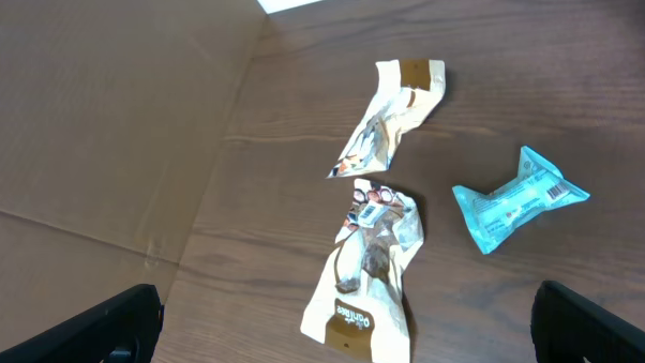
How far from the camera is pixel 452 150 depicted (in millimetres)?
480

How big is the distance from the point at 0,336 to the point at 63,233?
0.131 m

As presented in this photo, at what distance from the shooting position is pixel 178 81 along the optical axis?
62.1 cm

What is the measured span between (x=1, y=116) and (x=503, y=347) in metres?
0.627

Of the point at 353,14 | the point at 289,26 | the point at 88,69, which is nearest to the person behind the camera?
the point at 88,69

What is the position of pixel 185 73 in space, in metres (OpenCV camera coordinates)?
(-0.248, -0.197, 0.634)

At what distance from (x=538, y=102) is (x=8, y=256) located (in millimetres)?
692

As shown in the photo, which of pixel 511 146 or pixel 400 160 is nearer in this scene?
pixel 511 146

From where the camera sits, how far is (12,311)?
422 millimetres

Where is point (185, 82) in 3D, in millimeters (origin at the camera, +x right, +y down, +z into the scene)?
(-248, -179, 634)

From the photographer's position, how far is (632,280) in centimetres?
34.0

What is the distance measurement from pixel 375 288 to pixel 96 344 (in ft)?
1.185

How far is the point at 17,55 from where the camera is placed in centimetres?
42.3

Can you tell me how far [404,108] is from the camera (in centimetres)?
49.5

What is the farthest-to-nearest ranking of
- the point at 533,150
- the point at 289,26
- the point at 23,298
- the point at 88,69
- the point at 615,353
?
the point at 289,26 → the point at 88,69 → the point at 23,298 → the point at 533,150 → the point at 615,353

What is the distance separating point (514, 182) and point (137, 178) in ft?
1.785

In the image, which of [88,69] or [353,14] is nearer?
[88,69]

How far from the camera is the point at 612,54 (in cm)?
43.6

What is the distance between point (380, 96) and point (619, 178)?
32.2 cm

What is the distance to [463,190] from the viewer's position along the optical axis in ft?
1.389

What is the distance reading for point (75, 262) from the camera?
0.482 m

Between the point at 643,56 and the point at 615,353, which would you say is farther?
the point at 643,56

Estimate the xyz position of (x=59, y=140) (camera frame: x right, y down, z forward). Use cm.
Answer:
(-35.0, -5.4, 46.2)
